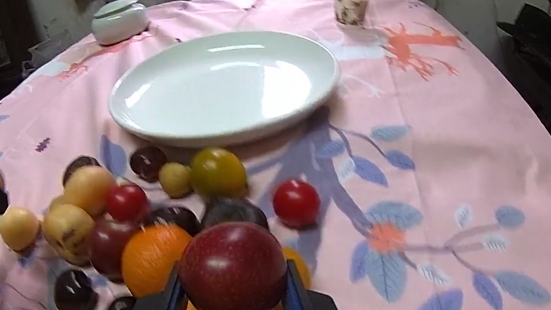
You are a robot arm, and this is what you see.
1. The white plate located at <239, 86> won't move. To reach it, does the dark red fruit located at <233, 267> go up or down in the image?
Up
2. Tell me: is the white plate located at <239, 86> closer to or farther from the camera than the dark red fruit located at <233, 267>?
Farther
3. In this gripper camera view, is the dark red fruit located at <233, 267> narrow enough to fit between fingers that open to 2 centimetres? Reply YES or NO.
NO
